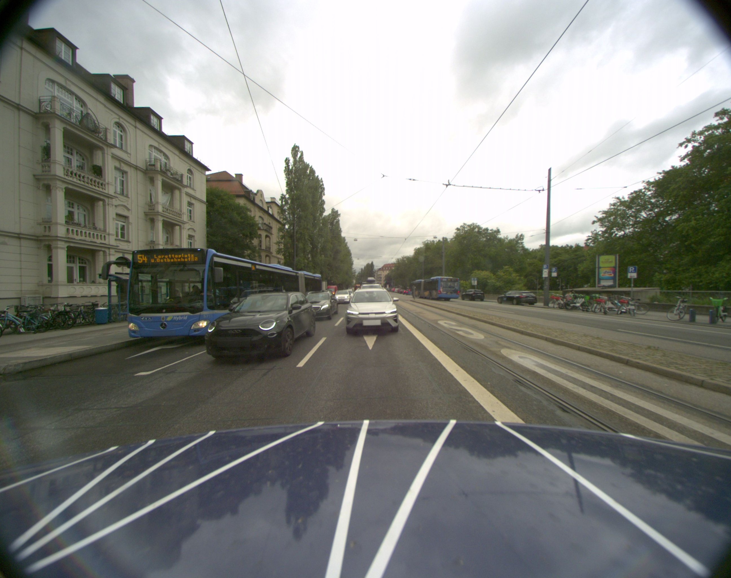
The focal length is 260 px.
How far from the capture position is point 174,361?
21.3 ft

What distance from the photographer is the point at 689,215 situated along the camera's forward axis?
103 ft

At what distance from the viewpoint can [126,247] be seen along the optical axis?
71.2 feet

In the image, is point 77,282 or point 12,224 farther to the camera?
point 77,282

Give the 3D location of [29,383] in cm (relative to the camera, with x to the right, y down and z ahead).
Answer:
(-717, 195, 545)

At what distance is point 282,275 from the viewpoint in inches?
547

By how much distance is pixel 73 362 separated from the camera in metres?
6.37

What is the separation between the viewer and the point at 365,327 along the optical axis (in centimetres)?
794

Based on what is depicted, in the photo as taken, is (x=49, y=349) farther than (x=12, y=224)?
No

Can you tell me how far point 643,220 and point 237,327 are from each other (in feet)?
197

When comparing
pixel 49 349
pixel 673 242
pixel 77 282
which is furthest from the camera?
pixel 673 242

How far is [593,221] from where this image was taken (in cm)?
4322

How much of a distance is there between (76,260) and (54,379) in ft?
63.5

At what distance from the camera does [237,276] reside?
29.8ft

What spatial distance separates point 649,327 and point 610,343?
599 cm

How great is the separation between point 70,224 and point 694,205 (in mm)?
61244

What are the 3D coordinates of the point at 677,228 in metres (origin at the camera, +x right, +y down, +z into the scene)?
(40.33, -8.26, 33.31)

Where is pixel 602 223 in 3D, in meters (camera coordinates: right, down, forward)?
(37.98, -10.95, 41.37)

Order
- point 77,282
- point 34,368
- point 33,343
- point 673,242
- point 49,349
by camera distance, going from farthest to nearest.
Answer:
point 673,242 → point 77,282 → point 33,343 → point 49,349 → point 34,368

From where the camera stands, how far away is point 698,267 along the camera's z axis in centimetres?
3079

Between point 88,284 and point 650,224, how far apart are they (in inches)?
2531

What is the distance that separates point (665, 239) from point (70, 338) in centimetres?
6420

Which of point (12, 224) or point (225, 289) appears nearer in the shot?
point (225, 289)
